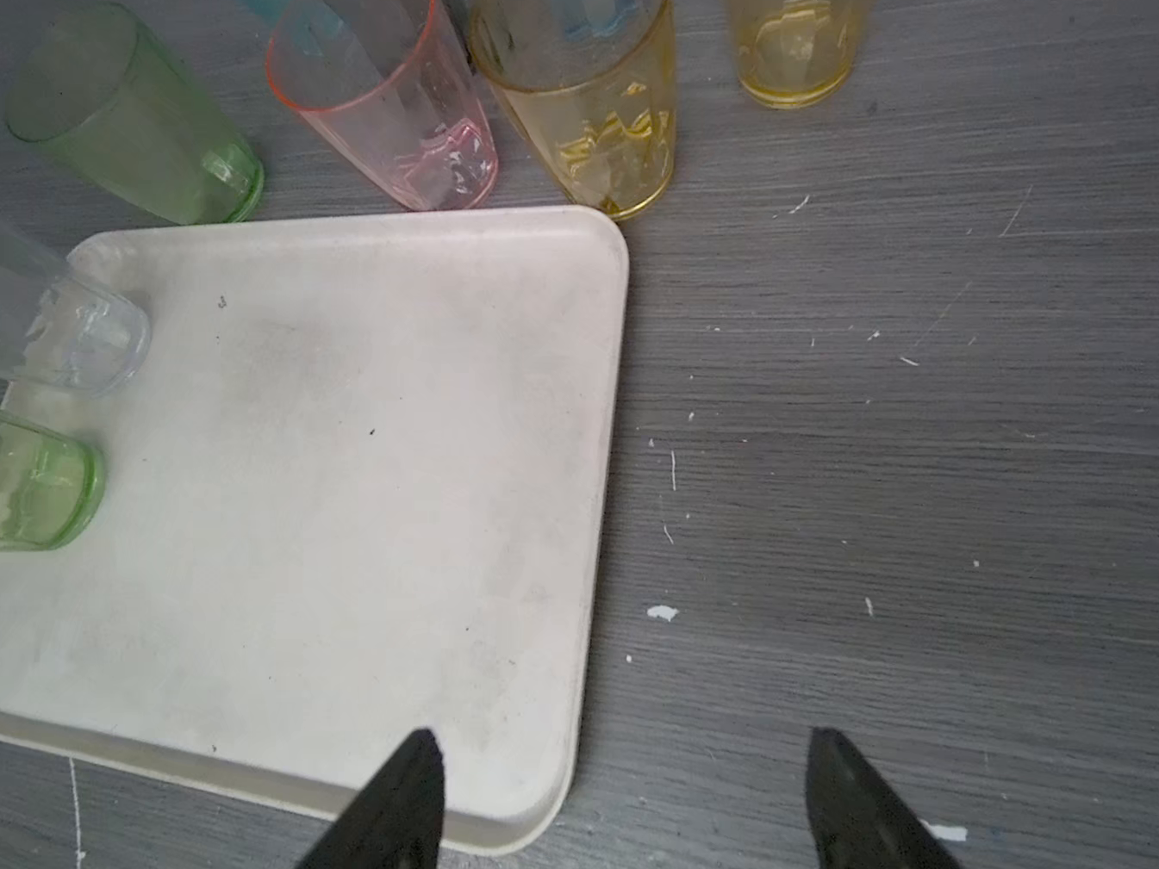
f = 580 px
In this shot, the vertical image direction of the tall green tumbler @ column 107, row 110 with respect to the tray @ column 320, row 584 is up.
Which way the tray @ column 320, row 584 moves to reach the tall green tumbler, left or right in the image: left.
